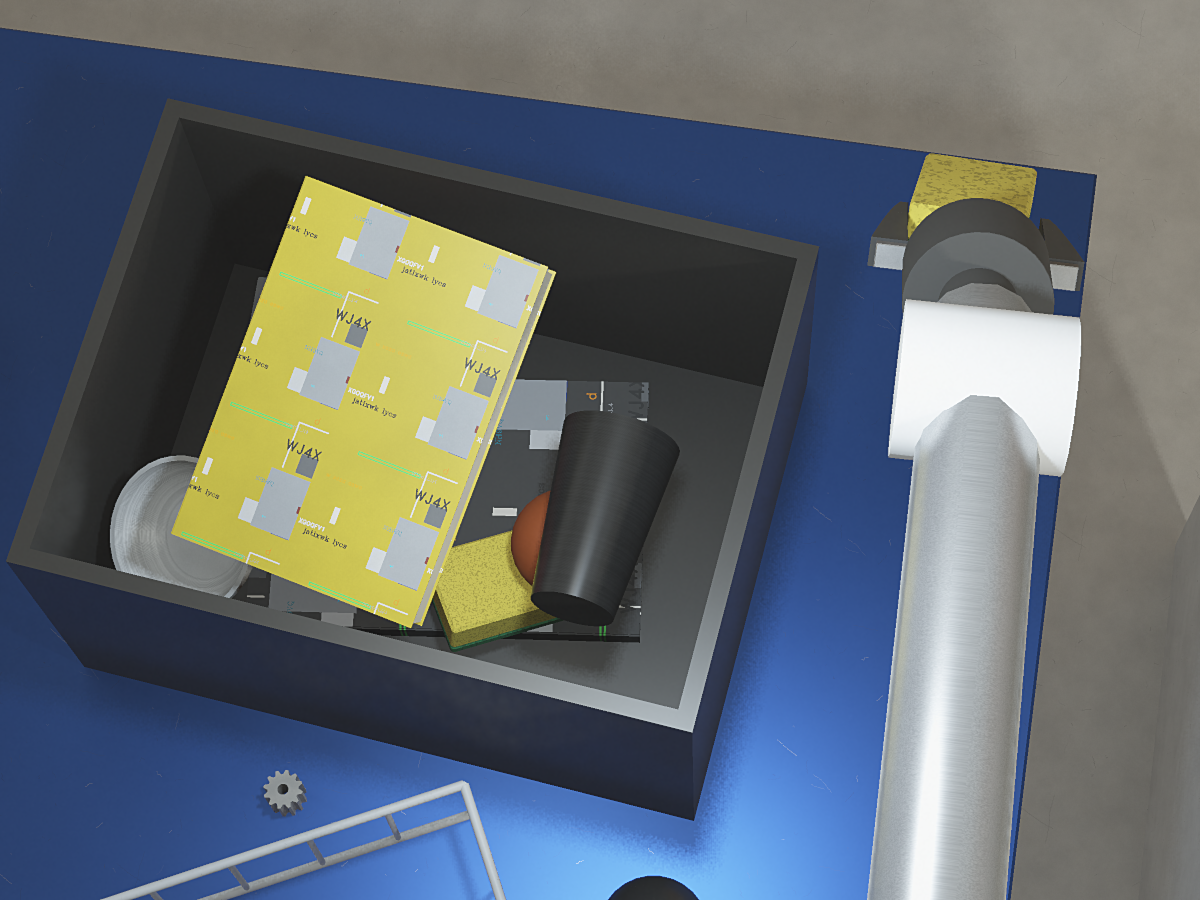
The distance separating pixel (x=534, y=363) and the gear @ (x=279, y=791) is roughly 0.3 metres.
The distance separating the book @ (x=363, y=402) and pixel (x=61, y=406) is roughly 0.2 metres.
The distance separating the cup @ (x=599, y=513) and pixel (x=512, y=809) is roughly 0.2 metres.
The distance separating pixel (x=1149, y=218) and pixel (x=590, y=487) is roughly 1.2 metres.
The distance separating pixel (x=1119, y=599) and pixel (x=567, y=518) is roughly 1.1 metres.
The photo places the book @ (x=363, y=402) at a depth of 1.7 metres.
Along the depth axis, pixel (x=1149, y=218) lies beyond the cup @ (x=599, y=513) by 1.1 metres.
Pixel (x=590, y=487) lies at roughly 1.7 metres from the camera.
